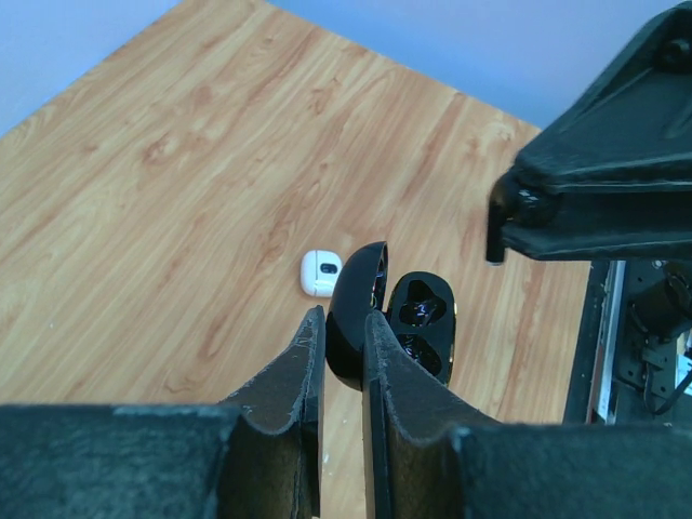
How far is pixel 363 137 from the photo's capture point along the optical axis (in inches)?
25.56

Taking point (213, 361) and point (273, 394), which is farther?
point (213, 361)

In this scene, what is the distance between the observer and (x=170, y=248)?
0.510 metres

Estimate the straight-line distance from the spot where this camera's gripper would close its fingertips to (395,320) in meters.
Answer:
0.017

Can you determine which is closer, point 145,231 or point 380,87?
point 145,231

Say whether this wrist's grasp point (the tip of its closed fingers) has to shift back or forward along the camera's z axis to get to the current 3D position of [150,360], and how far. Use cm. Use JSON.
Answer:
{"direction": "forward", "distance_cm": 29.7}

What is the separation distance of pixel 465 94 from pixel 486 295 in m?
0.358

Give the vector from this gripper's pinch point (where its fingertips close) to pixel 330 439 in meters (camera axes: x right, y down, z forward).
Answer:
(-0.015, 0.151, 0.290)

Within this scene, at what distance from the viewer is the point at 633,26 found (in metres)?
0.620

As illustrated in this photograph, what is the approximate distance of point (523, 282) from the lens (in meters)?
0.573

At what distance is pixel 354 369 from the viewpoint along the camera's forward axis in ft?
0.433

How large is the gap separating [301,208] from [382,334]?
1.512ft

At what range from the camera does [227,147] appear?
59.6cm

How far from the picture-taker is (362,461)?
434 mm

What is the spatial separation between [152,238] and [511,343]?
41.7 cm

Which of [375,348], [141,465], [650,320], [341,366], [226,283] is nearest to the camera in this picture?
[141,465]

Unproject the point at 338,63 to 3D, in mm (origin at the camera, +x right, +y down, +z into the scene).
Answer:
(-11, -303, 722)

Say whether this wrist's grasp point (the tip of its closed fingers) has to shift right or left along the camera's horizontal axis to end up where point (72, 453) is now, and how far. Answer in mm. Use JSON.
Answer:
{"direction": "left", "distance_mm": 19}

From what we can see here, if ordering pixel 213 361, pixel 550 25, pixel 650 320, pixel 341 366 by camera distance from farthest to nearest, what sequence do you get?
pixel 550 25
pixel 650 320
pixel 213 361
pixel 341 366

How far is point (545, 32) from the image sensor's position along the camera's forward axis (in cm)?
66.9

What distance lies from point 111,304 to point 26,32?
1.043 feet

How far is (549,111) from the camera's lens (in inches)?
29.75

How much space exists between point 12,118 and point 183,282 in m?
0.292

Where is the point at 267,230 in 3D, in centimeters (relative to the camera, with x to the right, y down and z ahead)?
(-9.1, -3.3, 54.4)

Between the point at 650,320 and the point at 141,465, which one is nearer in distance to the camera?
the point at 141,465

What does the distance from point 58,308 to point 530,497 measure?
51.6 centimetres

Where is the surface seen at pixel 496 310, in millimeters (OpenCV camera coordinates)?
(177, 60, 546)
